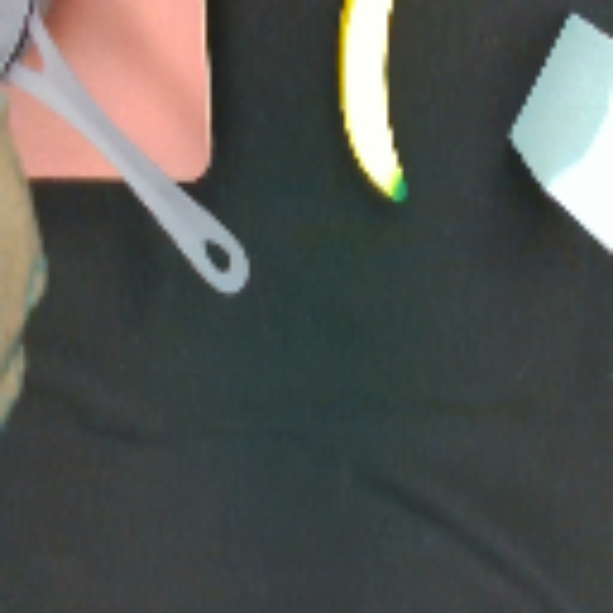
- Is the spot at (208, 577) more than 200 mm from where the picture was taken? True or false?
= true
- Is the white-and-light-blue cube carton at pixel (577, 122) more than 400 mm from where the picture was taken? True or false?
= false
- Is the pinkish-brown board at pixel (150, 74) more than 130 mm from where the picture was taken? True or false?
= true
- Is the long grey pot handle at pixel (146, 179) more than 100 mm from where the picture was taken? True or false?
= true
- Is the small yellow banana at pixel (371, 102) more than 100 mm from where the picture was taken? True or false?
= true
